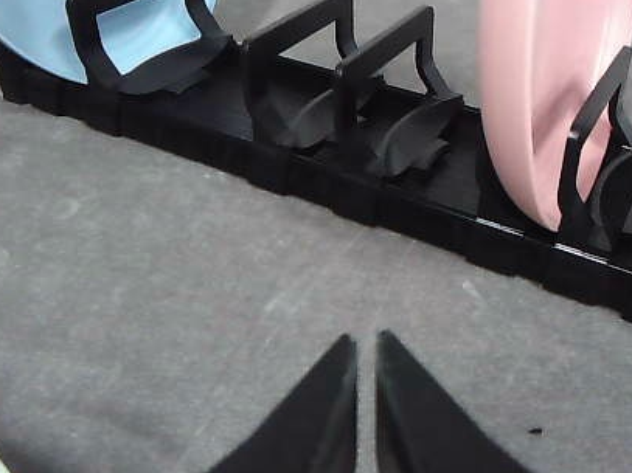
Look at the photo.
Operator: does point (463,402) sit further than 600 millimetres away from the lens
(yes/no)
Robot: no
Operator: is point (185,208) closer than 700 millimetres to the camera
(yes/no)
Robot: yes
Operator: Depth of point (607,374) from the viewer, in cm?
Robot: Maybe 27.4 centimetres.
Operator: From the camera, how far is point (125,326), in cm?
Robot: It's 29.7 centimetres away.
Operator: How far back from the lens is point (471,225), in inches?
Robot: It's 12.6 inches away.
